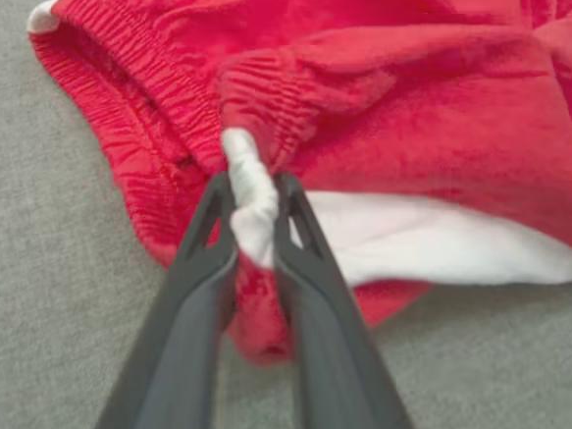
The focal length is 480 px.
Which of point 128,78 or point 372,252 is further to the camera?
point 128,78

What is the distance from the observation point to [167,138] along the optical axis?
0.167 m

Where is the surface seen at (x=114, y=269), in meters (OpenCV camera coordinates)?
(-0.055, 0.018, 0.151)

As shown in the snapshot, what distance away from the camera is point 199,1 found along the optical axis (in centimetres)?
18.3

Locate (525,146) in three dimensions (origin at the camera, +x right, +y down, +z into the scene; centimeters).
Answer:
(7.0, -2.0, 14.6)

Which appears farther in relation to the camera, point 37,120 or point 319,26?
point 319,26

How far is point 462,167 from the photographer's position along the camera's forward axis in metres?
0.146

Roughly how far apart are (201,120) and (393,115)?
0.211 ft

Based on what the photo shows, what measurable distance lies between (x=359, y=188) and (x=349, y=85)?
0.101ft

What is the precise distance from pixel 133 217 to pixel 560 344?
0.147 metres

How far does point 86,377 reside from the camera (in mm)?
136

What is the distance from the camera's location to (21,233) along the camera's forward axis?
0.492ft

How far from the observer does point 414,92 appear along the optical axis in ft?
0.494

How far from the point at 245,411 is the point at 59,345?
0.057 metres

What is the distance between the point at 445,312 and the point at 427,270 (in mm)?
28

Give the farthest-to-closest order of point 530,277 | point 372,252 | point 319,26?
point 319,26 > point 530,277 > point 372,252

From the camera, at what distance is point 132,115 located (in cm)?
17.2

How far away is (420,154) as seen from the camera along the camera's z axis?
144 mm

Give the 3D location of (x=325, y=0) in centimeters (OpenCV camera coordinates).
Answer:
(1.7, -9.1, 19.7)

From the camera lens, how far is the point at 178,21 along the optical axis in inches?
6.97

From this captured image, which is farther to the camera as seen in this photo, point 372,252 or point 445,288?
point 445,288

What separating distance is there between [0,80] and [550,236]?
0.698ft

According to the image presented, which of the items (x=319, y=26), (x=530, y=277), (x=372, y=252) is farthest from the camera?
(x=319, y=26)
